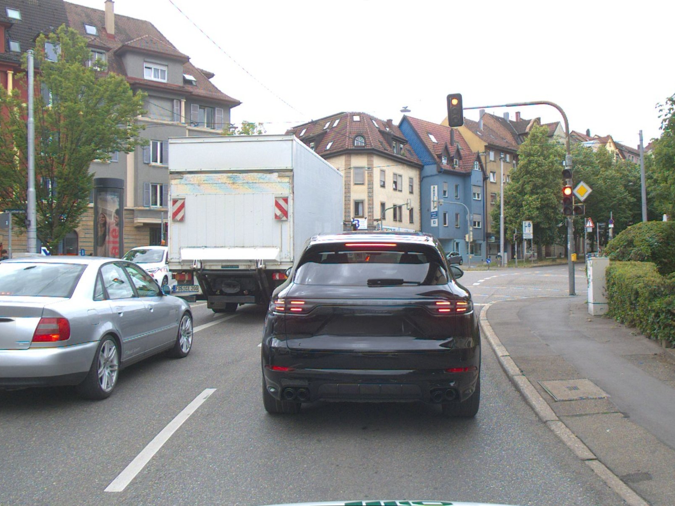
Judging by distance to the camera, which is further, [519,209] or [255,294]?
[519,209]

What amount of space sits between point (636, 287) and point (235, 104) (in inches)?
2040

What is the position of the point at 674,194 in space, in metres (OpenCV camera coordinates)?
(8.55, -1.42, 16.96)

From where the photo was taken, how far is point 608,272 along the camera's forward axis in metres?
12.4

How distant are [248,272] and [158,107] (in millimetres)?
42271

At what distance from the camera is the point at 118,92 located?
94.3 ft

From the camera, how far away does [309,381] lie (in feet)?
18.3

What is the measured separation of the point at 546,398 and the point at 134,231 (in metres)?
50.1

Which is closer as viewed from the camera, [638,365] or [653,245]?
[638,365]

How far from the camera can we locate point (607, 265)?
12741 millimetres

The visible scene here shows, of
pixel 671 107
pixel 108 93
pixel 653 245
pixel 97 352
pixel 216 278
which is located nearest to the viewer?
pixel 97 352

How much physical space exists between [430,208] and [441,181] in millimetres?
3233

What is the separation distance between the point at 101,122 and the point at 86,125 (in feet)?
5.03

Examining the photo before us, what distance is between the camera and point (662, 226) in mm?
15672

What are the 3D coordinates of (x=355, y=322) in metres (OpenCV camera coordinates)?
(0.15, 0.55, 5.61)

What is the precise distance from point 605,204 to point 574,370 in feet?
218

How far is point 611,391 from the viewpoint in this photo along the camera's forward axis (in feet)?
22.0

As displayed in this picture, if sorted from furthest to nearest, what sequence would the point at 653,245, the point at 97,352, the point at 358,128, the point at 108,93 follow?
1. the point at 358,128
2. the point at 108,93
3. the point at 653,245
4. the point at 97,352

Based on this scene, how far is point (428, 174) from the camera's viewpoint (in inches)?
3083

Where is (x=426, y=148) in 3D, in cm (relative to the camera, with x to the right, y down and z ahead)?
(1030, -1154, 7855)

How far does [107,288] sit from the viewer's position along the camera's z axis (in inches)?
288

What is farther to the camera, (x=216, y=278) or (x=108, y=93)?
(x=108, y=93)

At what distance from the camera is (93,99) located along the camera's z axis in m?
28.3
